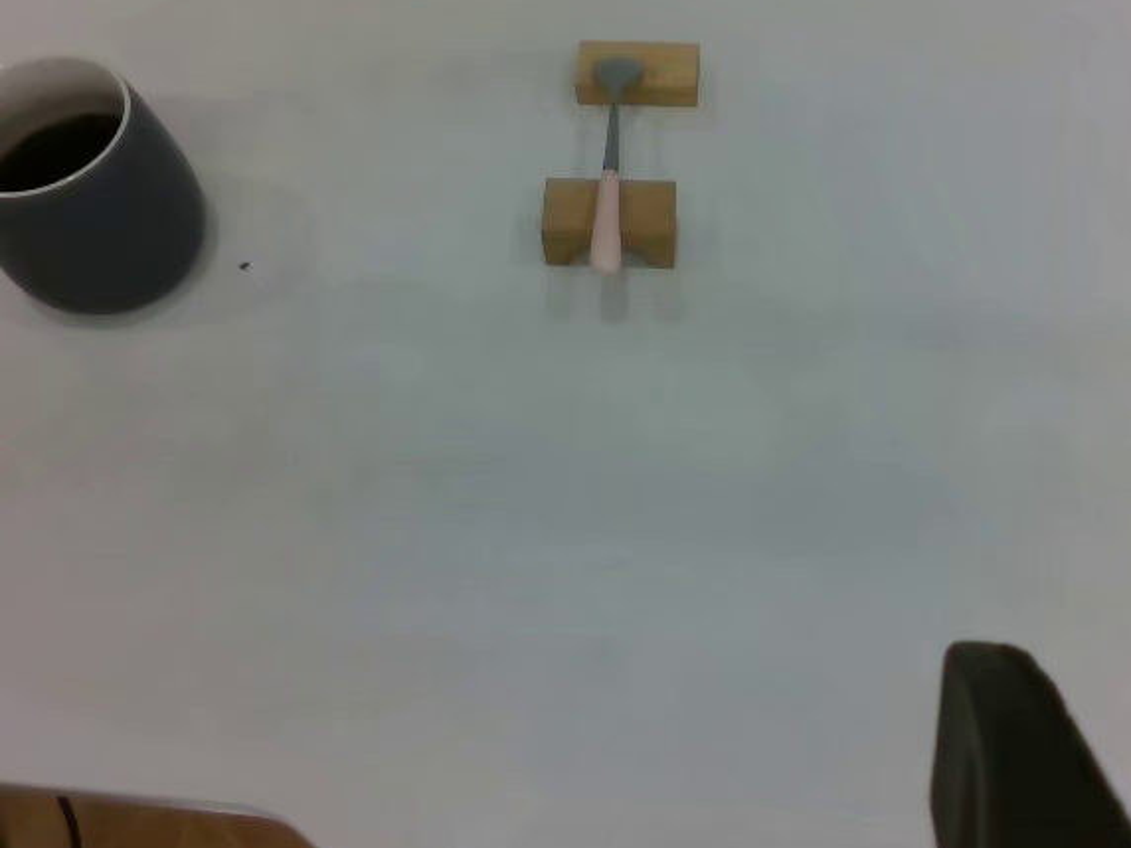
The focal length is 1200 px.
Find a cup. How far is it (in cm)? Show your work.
Position in the image: (103, 210)
Edge pixels: (102, 68), (102, 313)
Span in the image = 313 - 68 = 245 px
Actual span ≈ 10.6 cm
Depth = focal length * actual span / span in the image = 1200 * 10.6 / 245 = 51.9 cm
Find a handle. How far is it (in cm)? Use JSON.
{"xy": [608, 248], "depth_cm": 53.0}
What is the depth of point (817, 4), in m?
0.63
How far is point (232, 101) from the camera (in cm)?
61.0
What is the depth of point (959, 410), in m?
0.52
